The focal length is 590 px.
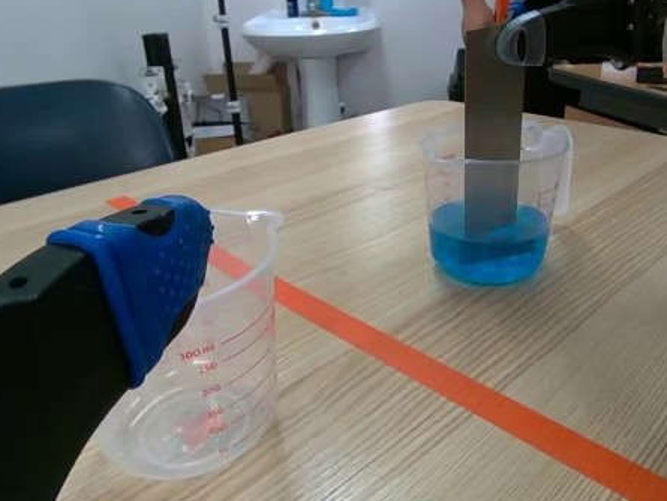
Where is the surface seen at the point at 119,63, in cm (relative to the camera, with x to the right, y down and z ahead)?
(-75.1, -65.9, 212.8)

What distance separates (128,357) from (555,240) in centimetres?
38.6

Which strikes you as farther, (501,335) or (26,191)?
(26,191)

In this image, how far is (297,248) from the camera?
1.438 feet

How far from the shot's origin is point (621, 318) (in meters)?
0.325

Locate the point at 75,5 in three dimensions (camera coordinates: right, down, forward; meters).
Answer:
(-0.842, -0.806, 1.985)

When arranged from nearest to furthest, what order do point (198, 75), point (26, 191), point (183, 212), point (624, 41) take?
point (183, 212)
point (624, 41)
point (26, 191)
point (198, 75)

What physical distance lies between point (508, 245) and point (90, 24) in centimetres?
206.2

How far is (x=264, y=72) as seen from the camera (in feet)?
8.154

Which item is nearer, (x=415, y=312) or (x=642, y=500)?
(x=642, y=500)

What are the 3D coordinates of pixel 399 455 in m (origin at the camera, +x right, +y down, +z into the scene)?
(0.028, 0.085, 0.246)

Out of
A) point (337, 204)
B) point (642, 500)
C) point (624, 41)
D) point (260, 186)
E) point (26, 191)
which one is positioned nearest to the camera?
point (642, 500)

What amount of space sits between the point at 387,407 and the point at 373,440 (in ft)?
0.072

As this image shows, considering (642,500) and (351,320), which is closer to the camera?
(642,500)

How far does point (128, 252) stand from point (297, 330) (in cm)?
25.1

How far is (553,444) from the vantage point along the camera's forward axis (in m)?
0.243

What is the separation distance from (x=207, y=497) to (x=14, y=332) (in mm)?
185

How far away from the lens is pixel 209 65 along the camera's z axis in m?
2.375

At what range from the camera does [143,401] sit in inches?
8.40

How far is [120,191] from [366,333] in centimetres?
34.0

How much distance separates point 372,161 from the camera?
0.627 meters

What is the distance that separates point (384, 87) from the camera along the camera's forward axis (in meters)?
2.499

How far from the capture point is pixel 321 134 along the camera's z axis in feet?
2.451
